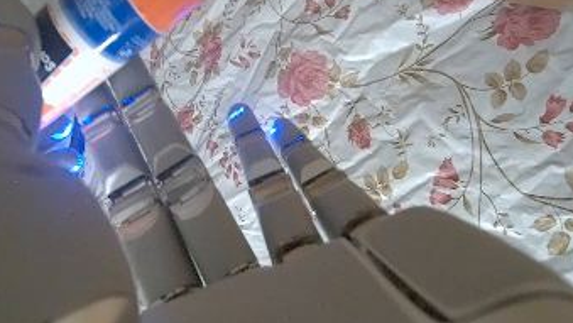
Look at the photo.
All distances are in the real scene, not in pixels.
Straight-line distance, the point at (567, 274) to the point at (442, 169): 15.8 centimetres.
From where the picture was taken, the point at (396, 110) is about 54.4 centimetres away.
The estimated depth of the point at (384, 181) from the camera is 54.3 centimetres.
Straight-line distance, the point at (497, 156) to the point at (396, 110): 12.7 centimetres.
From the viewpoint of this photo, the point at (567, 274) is 45.5 centimetres away.
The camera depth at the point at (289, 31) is 61.1 centimetres.
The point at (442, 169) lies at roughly 51.3 centimetres from the camera.
